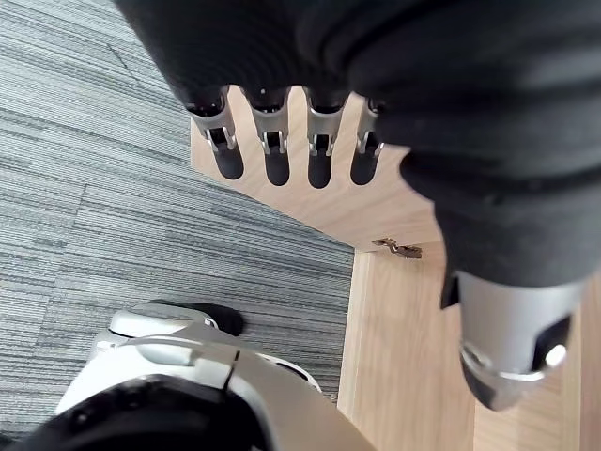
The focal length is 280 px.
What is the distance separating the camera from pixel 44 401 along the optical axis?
1.526 ft

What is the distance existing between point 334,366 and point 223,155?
2.098ft

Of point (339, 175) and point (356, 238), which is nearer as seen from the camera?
point (339, 175)

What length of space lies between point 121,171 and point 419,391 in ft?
2.610

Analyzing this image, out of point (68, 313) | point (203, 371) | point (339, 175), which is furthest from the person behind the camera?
point (68, 313)

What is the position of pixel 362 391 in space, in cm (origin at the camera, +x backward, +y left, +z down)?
(-61.6, -11.4, 34.0)

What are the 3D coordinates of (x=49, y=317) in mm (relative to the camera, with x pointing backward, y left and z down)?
(-486, 445, 143)

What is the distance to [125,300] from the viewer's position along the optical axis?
0.530 m

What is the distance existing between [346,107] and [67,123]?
56.4 cm

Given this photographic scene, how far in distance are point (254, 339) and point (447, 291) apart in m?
0.600

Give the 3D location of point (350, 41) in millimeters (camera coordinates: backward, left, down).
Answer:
(-45, -6, -30)

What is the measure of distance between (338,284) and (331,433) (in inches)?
24.29

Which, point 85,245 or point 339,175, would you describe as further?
point 85,245

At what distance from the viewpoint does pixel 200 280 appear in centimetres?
58.3

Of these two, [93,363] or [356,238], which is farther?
[356,238]

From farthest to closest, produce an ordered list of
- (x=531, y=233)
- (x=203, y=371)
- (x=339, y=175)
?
(x=339, y=175), (x=203, y=371), (x=531, y=233)

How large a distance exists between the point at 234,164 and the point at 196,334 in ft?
0.330

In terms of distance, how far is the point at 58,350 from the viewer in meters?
0.484

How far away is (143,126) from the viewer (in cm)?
58.4

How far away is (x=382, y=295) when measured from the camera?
0.665 metres

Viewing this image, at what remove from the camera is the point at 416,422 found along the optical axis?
2.120 feet

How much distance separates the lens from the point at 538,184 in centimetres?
3.8

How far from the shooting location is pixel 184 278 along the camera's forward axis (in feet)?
1.879
